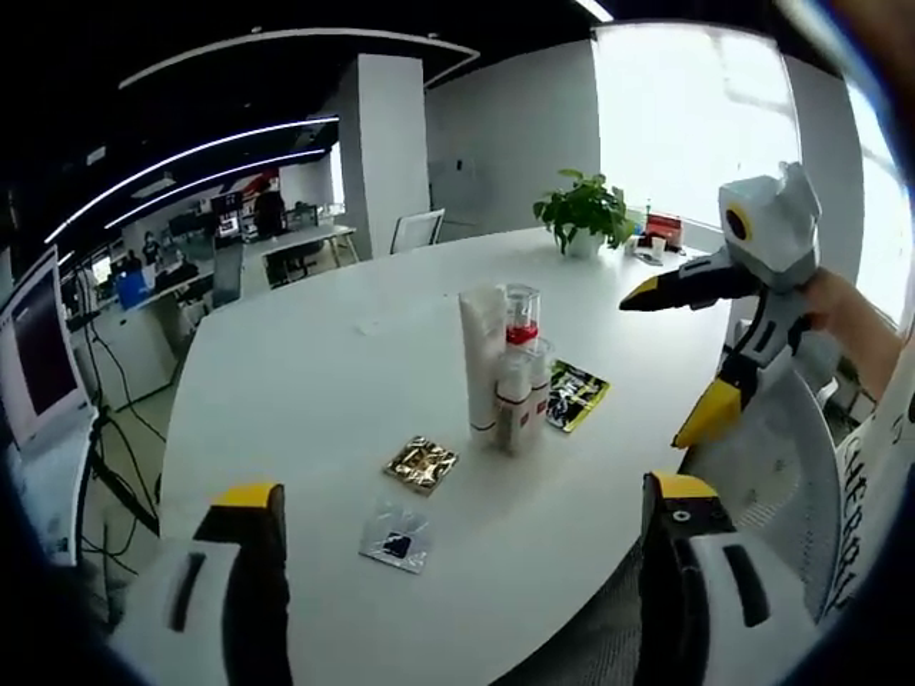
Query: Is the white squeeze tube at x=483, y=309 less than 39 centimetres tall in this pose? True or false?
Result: true
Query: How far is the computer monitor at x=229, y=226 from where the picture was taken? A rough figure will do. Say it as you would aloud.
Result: three hundred forty-one centimetres
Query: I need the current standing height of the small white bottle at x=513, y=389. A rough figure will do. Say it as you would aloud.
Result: twelve centimetres
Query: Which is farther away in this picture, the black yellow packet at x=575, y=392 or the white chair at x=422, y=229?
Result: the white chair
